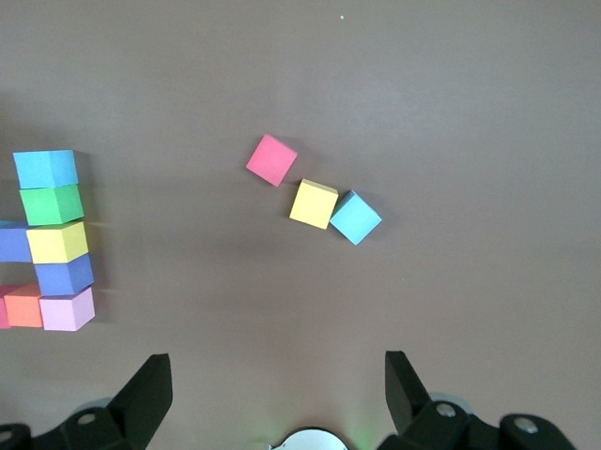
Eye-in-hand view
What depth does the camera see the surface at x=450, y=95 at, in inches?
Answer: Roughly 22.8 in.
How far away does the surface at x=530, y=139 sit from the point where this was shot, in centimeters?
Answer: About 58.8 cm.
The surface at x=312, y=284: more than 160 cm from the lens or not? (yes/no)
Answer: no
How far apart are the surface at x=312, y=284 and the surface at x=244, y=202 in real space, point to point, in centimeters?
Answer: Somewhere around 19.3 cm.
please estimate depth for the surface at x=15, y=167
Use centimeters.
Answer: I'd estimate 65.3 cm.
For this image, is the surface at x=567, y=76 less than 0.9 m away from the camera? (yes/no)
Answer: yes
